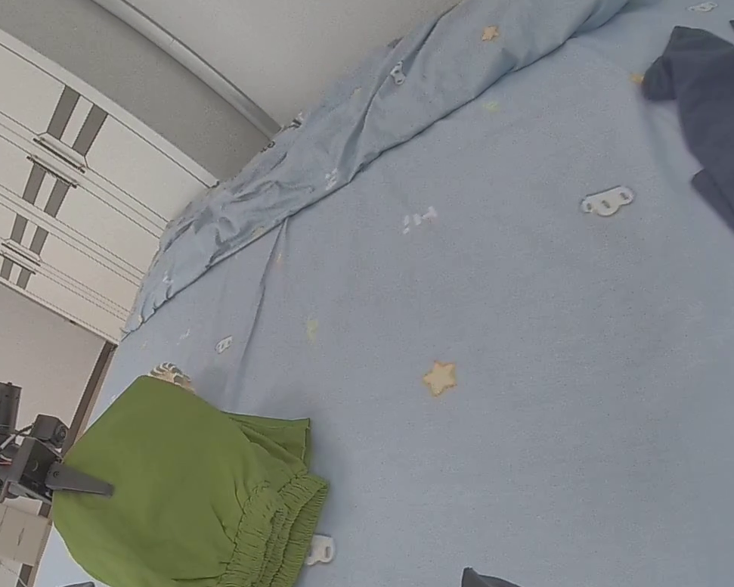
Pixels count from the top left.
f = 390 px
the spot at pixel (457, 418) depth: 32.6 centimetres
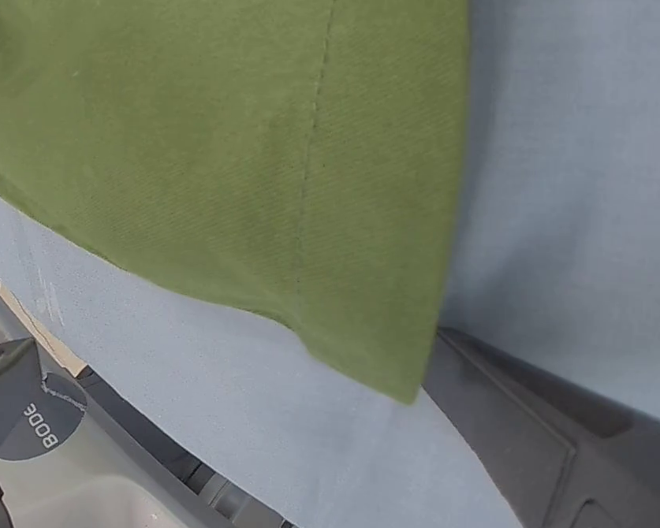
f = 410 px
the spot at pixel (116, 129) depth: 10.5 centimetres
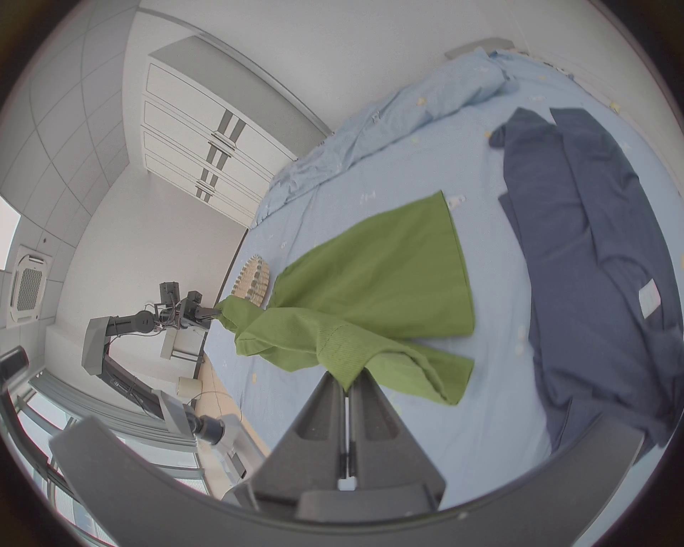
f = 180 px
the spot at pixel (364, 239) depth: 37.5 centimetres
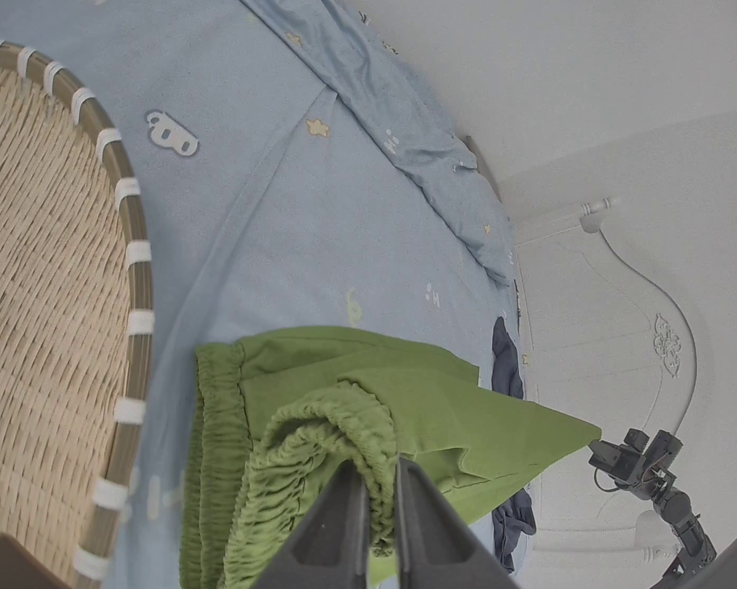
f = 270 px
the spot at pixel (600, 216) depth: 99.0 centimetres
